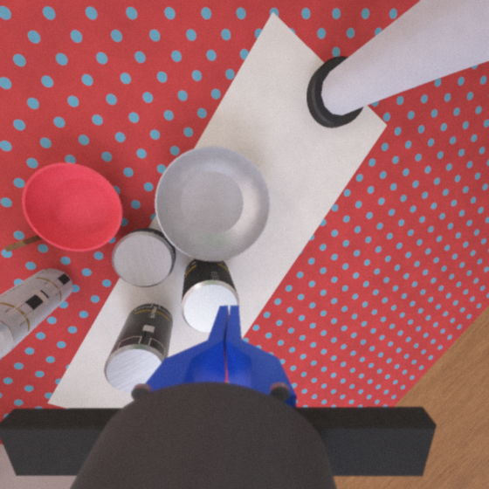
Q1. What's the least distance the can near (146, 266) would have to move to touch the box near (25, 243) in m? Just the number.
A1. 0.091

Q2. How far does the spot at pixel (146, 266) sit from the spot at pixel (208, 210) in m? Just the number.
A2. 0.123

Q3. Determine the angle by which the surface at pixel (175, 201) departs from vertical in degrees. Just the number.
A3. 48

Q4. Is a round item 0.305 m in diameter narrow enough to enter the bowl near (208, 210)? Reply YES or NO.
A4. NO

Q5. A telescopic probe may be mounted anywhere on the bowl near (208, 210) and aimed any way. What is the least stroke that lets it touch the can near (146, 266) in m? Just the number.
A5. 0.011

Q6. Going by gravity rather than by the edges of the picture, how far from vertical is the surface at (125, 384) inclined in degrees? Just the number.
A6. 90

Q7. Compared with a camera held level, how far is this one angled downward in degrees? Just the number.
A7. 71

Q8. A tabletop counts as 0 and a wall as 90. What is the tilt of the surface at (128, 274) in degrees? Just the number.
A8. 1

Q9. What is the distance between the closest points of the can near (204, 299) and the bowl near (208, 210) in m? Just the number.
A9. 0.005

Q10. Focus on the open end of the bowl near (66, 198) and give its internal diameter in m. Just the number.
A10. 0.107

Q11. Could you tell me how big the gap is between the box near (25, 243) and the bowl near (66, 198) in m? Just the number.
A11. 0.009

